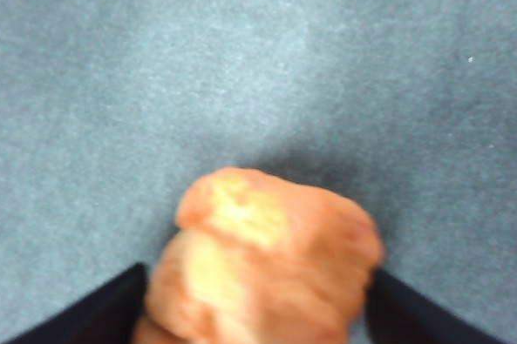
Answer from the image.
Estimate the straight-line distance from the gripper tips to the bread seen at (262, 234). roughly 29 mm
